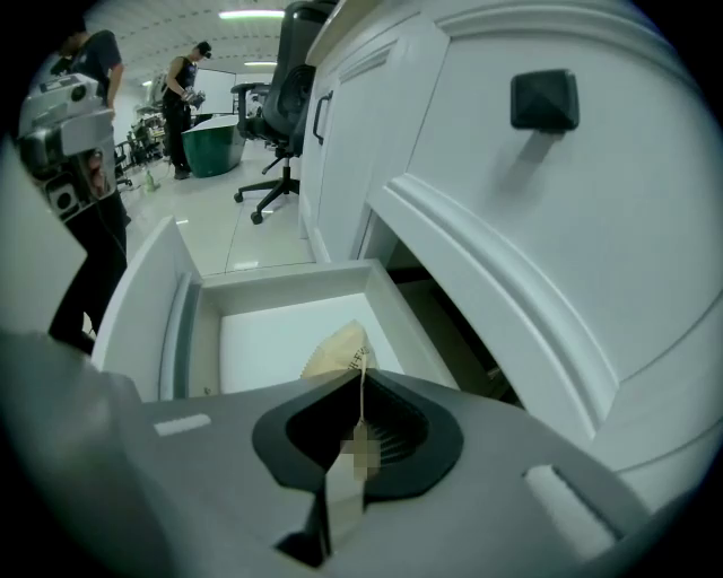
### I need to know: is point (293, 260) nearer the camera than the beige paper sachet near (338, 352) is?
No.

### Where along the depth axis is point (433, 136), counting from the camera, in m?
0.088 m.

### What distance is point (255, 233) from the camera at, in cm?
80.3 cm.

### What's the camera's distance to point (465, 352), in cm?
33.8 cm.

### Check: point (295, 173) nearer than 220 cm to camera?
Yes.

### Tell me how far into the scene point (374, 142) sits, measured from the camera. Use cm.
15.0 cm.

